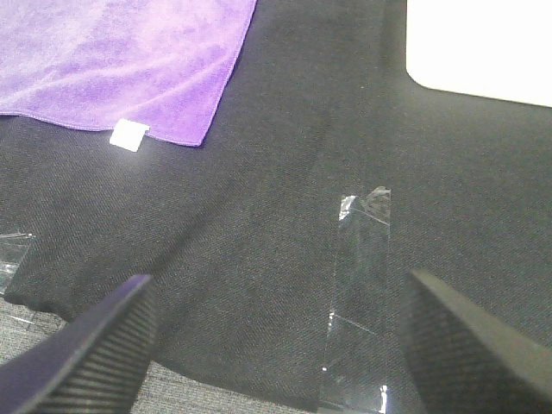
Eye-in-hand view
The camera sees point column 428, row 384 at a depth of 4.1 in.
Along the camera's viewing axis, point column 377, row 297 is 13.2 in out.
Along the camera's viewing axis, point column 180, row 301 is 12.9 in out.
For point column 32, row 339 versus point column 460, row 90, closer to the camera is point column 32, row 339.
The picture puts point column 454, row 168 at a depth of 16.0 in.
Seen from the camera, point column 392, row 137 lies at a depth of 16.7 in.
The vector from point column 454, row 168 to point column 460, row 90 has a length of 4.2 in.
